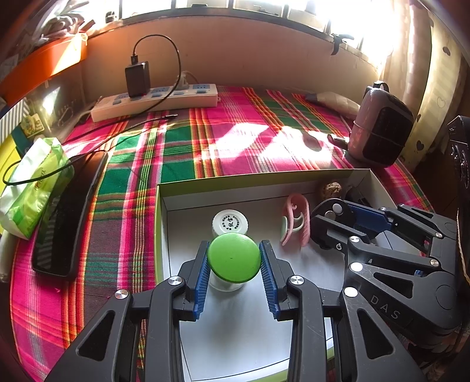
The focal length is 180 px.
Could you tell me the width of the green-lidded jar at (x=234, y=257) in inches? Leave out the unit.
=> 1.2
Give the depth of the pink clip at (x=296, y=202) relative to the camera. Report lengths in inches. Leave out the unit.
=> 6.2
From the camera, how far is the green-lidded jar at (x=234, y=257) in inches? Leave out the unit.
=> 4.0
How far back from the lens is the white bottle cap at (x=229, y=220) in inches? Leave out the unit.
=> 5.3
